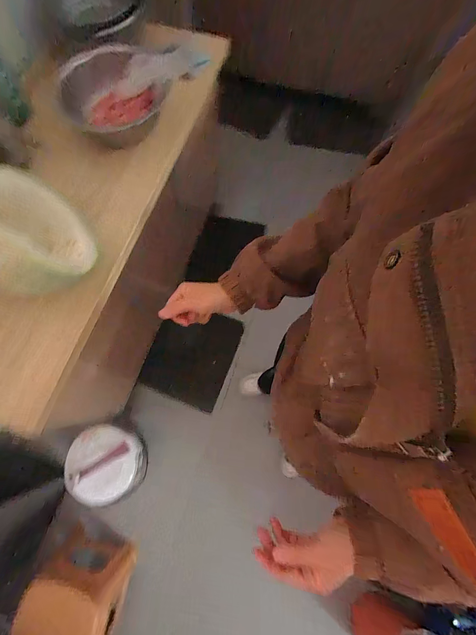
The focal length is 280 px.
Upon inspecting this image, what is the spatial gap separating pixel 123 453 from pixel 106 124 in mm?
1016

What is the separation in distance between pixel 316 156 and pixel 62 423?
1235 mm

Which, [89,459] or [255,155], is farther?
[89,459]

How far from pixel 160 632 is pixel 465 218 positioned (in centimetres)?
181.3

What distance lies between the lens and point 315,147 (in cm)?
77.5

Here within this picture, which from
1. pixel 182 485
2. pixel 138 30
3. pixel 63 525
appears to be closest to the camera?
pixel 138 30

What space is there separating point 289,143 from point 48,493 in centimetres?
138.6

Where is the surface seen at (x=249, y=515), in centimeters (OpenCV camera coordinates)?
(3.8, 87.2, 120.7)

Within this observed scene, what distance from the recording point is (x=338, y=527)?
1.066 feet

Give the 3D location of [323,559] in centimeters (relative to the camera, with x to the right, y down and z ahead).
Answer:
(8.7, 26.0, 30.4)

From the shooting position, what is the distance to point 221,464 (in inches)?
48.18

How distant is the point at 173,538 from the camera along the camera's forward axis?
1082mm

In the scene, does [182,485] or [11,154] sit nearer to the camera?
[11,154]

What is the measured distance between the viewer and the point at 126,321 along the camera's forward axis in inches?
45.81

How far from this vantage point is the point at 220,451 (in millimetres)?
1237

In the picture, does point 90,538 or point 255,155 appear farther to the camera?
point 90,538

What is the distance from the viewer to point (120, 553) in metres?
0.975

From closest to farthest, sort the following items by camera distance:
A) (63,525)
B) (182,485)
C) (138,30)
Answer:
(138,30) → (63,525) → (182,485)

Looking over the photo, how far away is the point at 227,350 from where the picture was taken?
50.17 inches

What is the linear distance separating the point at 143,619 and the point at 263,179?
1.854 m

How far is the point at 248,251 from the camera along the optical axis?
15.73 inches

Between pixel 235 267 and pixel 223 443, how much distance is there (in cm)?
107.5

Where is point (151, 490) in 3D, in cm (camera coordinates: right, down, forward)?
(-36.9, 72.6, 110.3)
